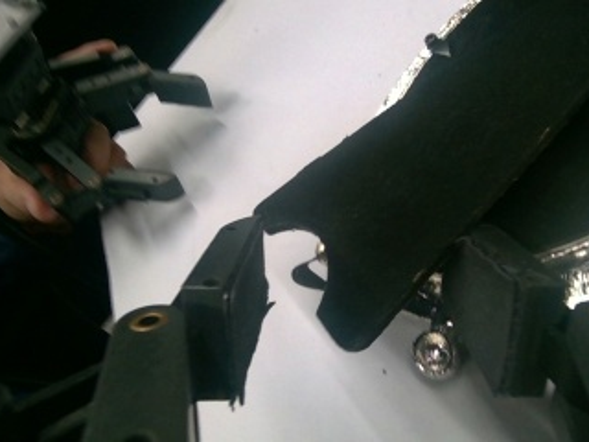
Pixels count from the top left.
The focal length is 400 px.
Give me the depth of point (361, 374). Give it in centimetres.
12.1 centimeters

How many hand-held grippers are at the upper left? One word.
One

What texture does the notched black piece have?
Matte, felt-like

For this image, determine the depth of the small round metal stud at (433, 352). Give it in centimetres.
10.5 centimeters

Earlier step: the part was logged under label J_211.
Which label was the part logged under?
J_211

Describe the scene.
Two dark gripper jaws reach in from the bottom of the view around a black, fabric-like piece with a notched end, above a white surface. Shiny silver parts, including a round ball-like one, show beside and beneath the black piece. At the upper left, a hand is partly visible behind another dark gripper.

